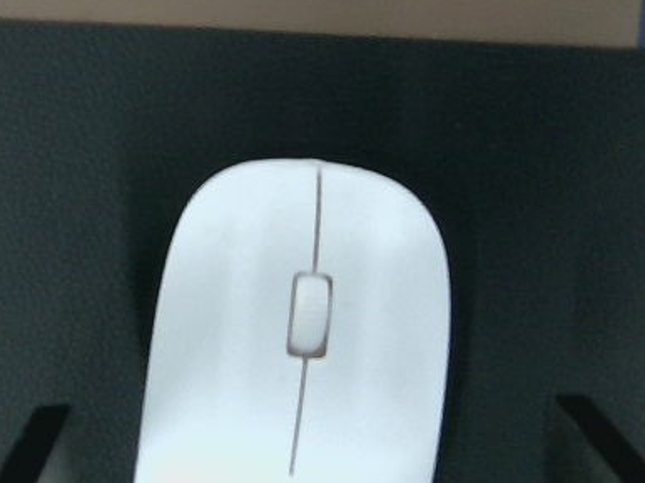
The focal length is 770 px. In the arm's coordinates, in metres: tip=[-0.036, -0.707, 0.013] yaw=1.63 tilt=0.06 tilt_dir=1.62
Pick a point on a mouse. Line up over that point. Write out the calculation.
Mouse: pixel (296, 376)
Where the gripper would land: (308, 423)
Offset right in the picture ≈ -0.004 m
Offset up in the picture ≈ 0.016 m
Picture right, in the arm's axes = (cos(yaw), sin(yaw)) = (cos(1.63), sin(1.63)) = (-0.059, 0.998)
Picture up, in the arm's axes = (-sin(yaw), cos(yaw)) = (-0.998, -0.059)
Move = offset right * picture right + offset up * picture up = -0.004 * (-0.059, 0.998) + 0.016 * (-0.998, -0.059) = (-0.016, -0.005) m
Target = tip + move = (-0.036, -0.707) + (-0.016, -0.005) = (-0.052, -0.712) m
Length of the move = sqrt((-0.016)^2 + (-0.005)^2) = 0.017 m
Lined up before moving (within 0.02 m)? 0.017 < 0.02, so yes
